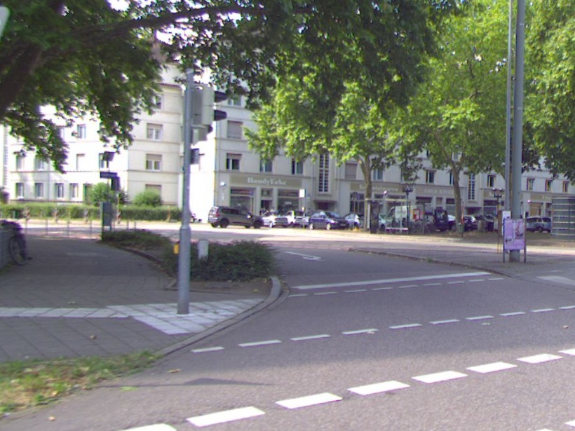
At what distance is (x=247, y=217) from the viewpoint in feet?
186

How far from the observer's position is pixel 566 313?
1017 centimetres

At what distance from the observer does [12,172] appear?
8596cm

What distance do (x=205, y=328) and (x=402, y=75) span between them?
1331 cm

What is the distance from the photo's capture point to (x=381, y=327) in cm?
916

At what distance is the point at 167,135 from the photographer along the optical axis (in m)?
75.2

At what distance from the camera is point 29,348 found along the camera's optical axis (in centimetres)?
780

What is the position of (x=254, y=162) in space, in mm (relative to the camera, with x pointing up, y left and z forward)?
(5038, 2925, 69920)

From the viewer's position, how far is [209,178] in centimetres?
6847

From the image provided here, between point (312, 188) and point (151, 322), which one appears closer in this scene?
point (151, 322)

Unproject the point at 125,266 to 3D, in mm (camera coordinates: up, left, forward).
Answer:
(-1359, 4332, 20369)

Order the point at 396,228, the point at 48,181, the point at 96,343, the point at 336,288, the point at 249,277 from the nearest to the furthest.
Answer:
the point at 96,343
the point at 336,288
the point at 249,277
the point at 396,228
the point at 48,181

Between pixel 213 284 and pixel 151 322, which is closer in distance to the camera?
pixel 151 322

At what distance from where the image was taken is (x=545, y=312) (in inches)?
402

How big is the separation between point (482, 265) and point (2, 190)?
7572 cm

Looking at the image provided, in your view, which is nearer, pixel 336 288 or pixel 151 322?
pixel 151 322

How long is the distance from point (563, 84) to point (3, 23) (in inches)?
1371

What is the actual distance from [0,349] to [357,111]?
49.3m

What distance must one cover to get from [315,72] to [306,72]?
59cm

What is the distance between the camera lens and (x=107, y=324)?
9.42 metres

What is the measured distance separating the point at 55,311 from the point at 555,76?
105 feet

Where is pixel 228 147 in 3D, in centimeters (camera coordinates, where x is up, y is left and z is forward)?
(624, 533, 6856)

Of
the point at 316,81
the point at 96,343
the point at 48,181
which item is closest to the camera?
the point at 96,343
